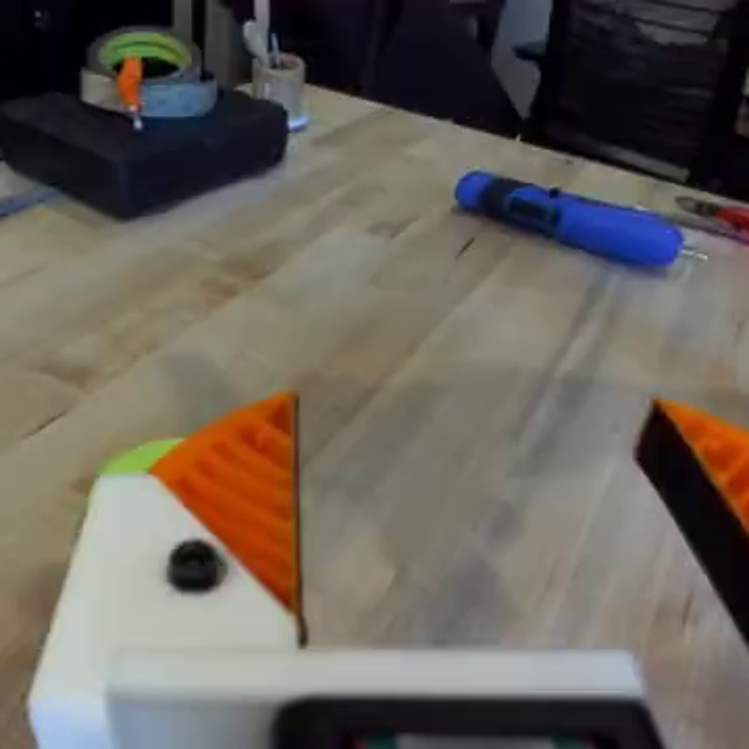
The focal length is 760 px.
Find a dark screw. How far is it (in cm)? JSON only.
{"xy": [196, 571], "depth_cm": 11.2}
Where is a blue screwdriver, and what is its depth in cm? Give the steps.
Pixel: (625, 236)
Edge pixels: (456, 194), (679, 247)
Size in the image = √((679 - 456)² + (247 - 194)²) = 229 px
Physical size ≈ 20.1 cm
Depth = focal length × physical size / size in the image = 760 × 20.1 / 229 = 66.7 cm
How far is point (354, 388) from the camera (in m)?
0.48
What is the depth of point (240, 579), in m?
0.11
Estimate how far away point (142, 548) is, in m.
0.12
